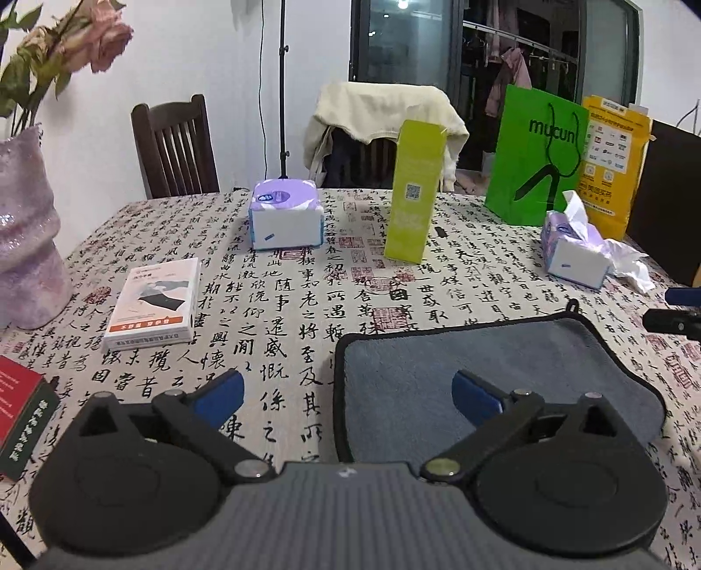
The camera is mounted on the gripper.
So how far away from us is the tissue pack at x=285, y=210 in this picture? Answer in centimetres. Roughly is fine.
About 42 centimetres.
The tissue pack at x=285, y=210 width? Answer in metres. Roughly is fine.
It measures about 0.10 metres.
